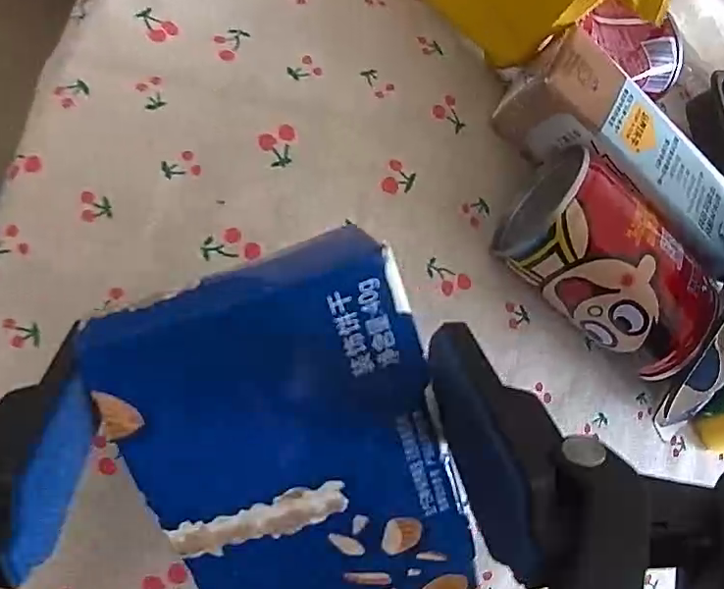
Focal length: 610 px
camera proximity the point at (523, 170) vs the point at (125, 146):
The point at (125, 146)
pixel of the blue box:
(285, 449)
camera-to-point at (351, 243) distance:
105 mm
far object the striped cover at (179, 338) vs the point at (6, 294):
Not in this picture
line length the point at (153, 22) to the worktop at (256, 76):
49 mm
